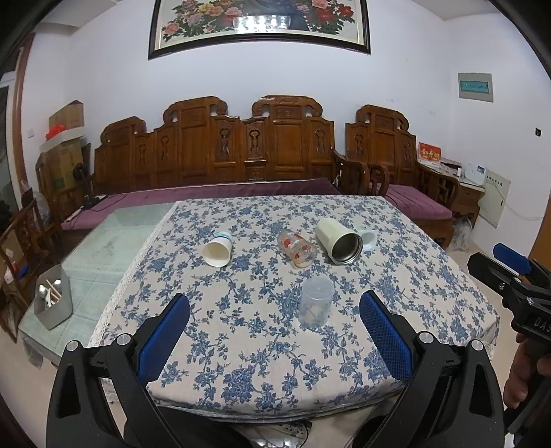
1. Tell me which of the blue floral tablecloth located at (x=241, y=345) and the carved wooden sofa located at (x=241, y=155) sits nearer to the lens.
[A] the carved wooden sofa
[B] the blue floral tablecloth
[B] the blue floral tablecloth
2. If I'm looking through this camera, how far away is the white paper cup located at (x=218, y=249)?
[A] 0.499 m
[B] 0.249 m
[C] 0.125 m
[A] 0.499 m
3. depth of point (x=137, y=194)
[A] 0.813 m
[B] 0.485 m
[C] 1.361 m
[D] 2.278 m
[C] 1.361 m
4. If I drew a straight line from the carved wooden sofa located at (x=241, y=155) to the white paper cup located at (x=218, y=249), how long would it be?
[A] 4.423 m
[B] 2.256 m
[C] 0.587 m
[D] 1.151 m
[D] 1.151 m
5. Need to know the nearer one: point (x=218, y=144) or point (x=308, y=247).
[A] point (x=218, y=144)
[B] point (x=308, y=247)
[B] point (x=308, y=247)
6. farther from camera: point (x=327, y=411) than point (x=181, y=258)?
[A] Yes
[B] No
[B] No
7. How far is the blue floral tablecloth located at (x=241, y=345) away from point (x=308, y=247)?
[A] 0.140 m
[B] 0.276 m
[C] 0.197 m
[B] 0.276 m
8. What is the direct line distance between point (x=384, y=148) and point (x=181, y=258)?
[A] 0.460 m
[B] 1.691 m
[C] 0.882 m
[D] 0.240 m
[B] 1.691 m
